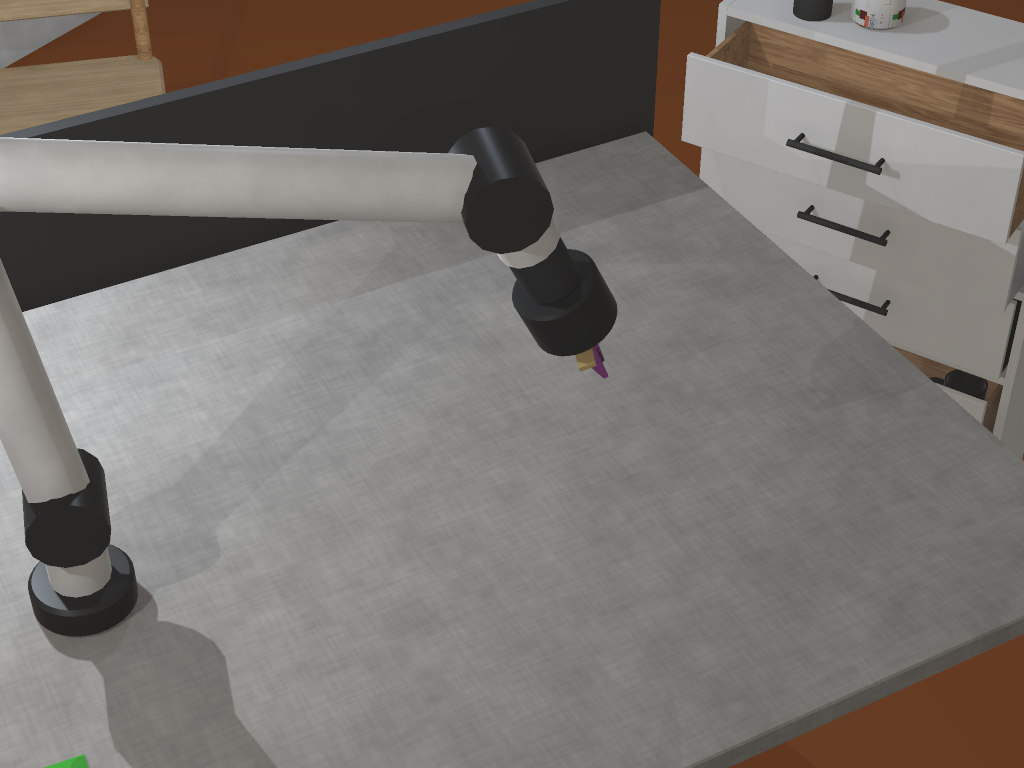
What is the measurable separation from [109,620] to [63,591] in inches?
1.99

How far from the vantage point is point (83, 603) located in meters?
1.654

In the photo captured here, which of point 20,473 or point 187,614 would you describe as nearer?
point 20,473

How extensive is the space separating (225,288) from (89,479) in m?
0.526

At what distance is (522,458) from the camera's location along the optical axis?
1.864 m

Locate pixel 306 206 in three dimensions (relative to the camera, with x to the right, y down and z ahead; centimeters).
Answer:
(-16.7, -14.4, 144.2)

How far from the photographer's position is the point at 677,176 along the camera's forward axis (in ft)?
7.508

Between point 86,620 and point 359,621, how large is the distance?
9.96 inches

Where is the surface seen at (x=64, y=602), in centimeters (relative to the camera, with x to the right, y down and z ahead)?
(-41.7, 20.3, 165.5)

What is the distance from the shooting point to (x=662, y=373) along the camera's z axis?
6.477 feet

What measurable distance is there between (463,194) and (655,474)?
491 mm

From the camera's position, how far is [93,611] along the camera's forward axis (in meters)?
1.650

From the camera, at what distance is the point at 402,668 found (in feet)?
5.374

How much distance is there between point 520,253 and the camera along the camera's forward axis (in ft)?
4.995

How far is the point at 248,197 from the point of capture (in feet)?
4.676

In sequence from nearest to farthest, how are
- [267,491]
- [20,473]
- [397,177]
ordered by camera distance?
[397,177] < [20,473] < [267,491]

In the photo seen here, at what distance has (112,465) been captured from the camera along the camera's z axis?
6.091 ft

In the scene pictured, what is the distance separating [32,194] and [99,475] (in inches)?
13.47

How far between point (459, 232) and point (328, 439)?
410 millimetres

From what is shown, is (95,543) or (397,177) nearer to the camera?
(397,177)

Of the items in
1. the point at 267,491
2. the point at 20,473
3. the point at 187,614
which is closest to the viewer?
the point at 20,473

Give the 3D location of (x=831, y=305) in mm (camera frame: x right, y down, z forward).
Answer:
(372, -91, 2072)

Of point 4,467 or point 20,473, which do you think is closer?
point 20,473
